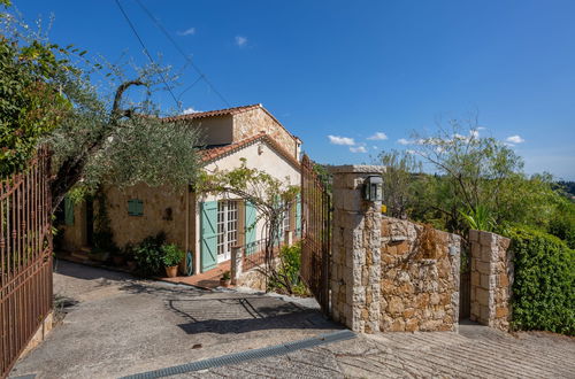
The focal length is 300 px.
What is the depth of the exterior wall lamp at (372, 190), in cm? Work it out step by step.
Edge pixels: (373, 175), (373, 201)
Real size: about 38.6 cm
Apparent size = 201 - 175 = 26 px
Depth = focal length * real size / apparent size = 300 * 38.6 / 26 = 445.4 cm
